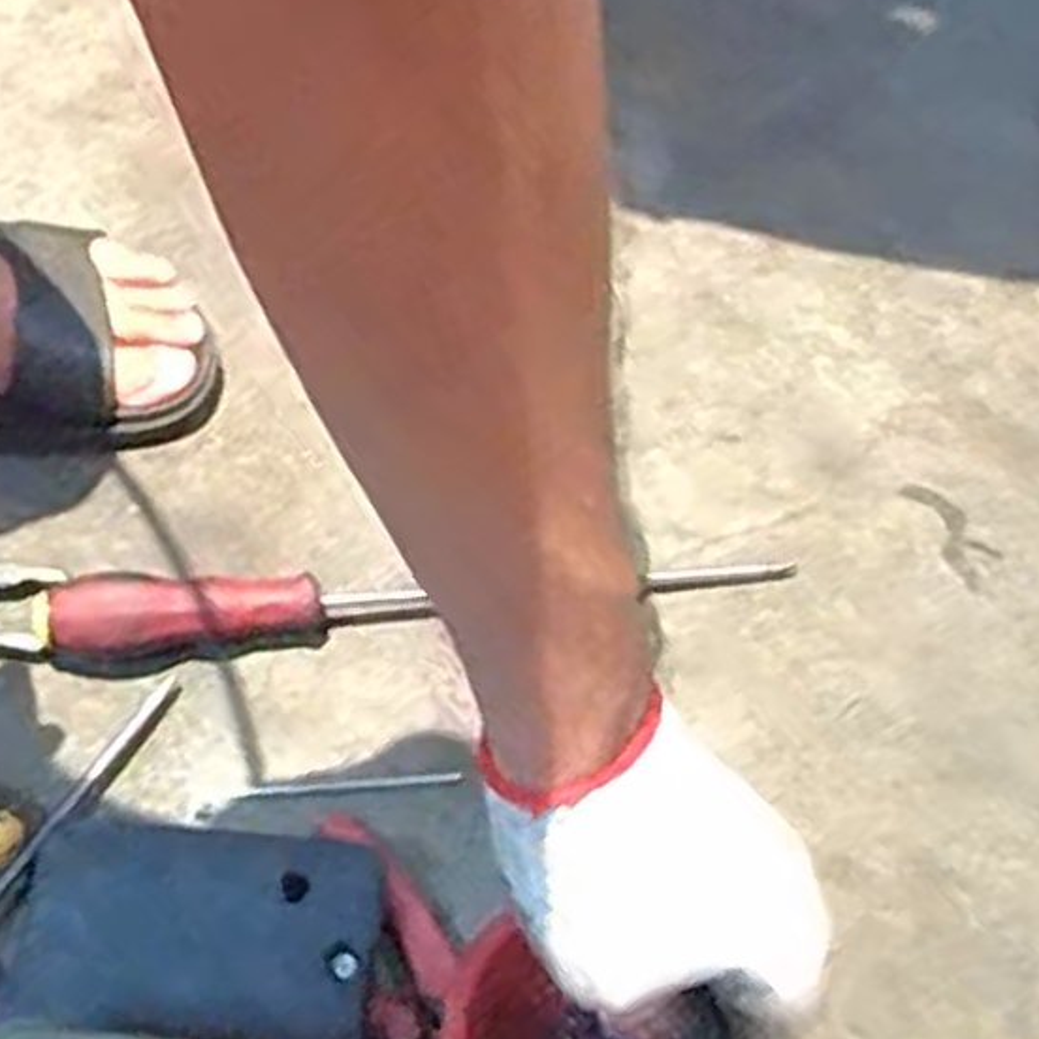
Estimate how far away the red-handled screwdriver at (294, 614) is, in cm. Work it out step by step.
Edges: (41, 594), (783, 580)
Real size parallel to the image plane: about 30.2 cm
Apparent size = sqrt((783 - 41)^2 + (594 - 580)^2) = 742 px
Focal length: about 1370 px
Distance from the camera = focal length * real size / apparent size = 1370 * 30.2 / 742 = 55.8 cm
